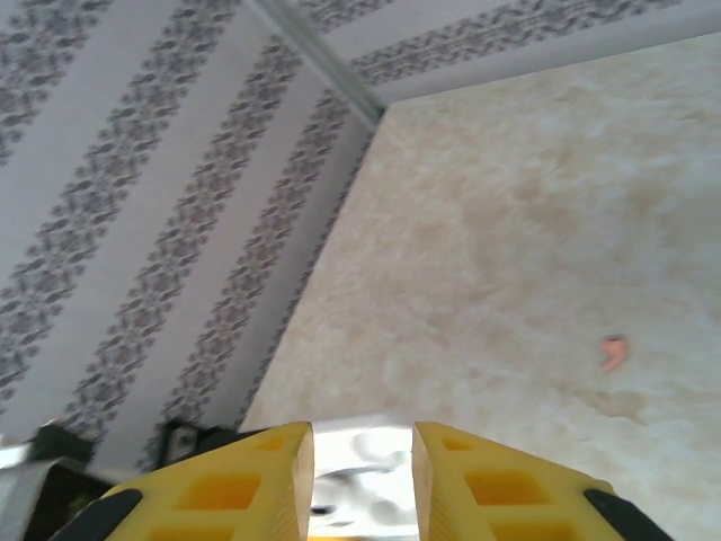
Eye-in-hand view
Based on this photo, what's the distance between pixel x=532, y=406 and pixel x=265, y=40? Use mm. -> 690
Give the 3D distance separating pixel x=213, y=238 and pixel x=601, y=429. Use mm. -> 598
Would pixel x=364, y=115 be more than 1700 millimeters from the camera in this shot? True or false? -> False
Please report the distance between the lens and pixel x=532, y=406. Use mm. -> 440
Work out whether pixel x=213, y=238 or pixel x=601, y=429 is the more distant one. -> pixel x=213, y=238
